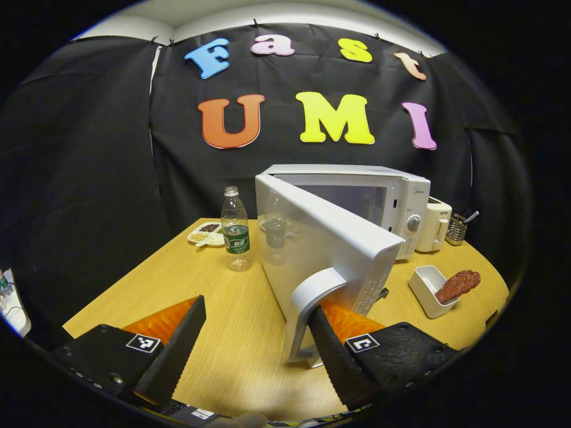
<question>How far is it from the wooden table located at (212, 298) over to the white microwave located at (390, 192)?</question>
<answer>about 0.478 m</answer>
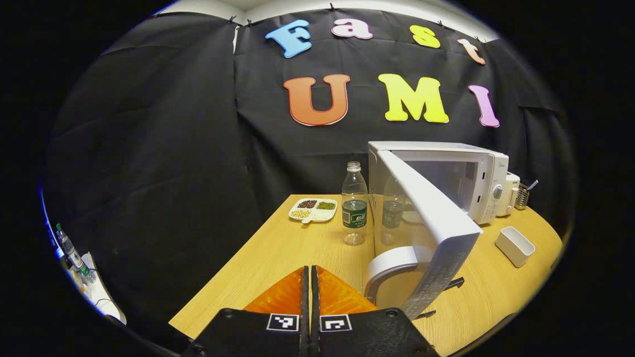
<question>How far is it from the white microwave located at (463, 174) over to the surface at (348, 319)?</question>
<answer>about 0.567 m</answer>
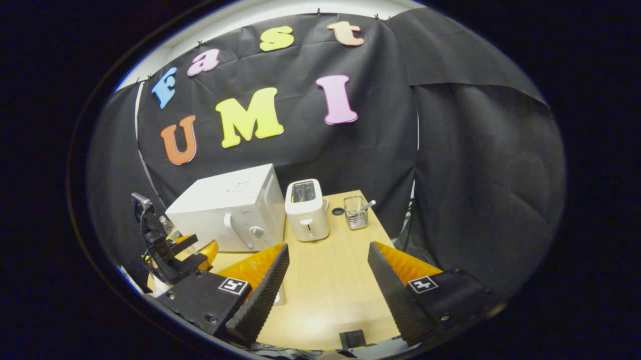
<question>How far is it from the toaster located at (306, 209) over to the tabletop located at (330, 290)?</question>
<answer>about 0.284 m</answer>
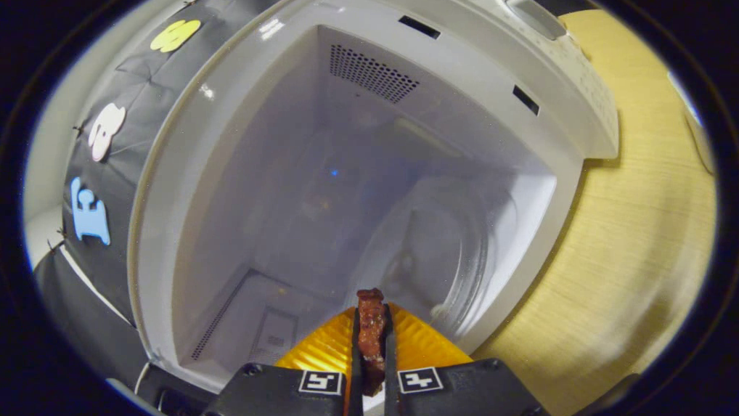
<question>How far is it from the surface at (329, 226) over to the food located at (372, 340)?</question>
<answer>about 0.282 m</answer>
